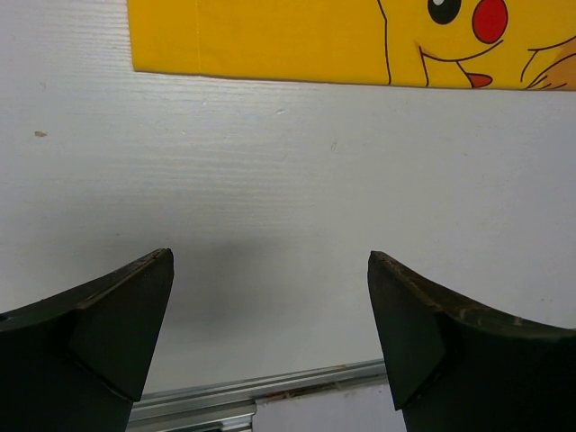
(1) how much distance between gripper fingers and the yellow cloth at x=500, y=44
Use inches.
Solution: 10.9 inches.
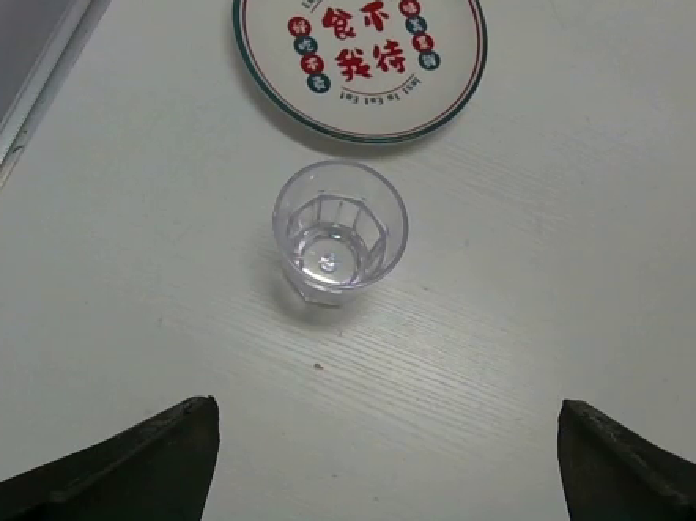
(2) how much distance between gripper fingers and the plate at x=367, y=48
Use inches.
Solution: 17.0 inches.
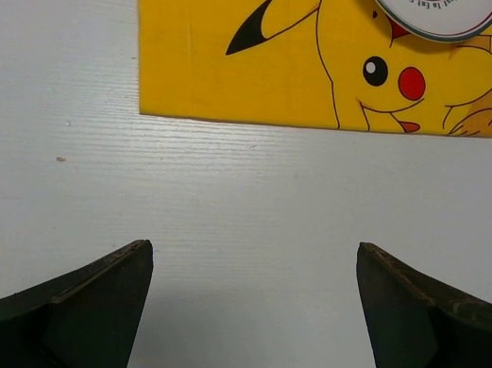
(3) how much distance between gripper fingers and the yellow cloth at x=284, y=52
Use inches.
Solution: 9.9 inches.
